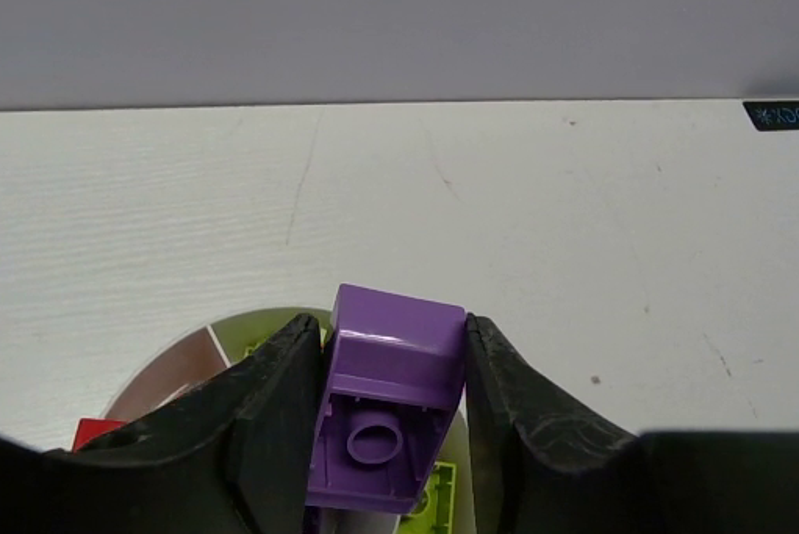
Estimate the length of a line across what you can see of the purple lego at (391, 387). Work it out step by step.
Physical size ≈ 5.4 cm
Opposite edges: (375, 511), (404, 296)
Size in the image = sqrt((404 - 375)^2 + (511 - 296)^2) = 217 px
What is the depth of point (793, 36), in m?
0.50
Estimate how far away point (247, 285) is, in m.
0.34
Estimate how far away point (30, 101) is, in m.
0.34
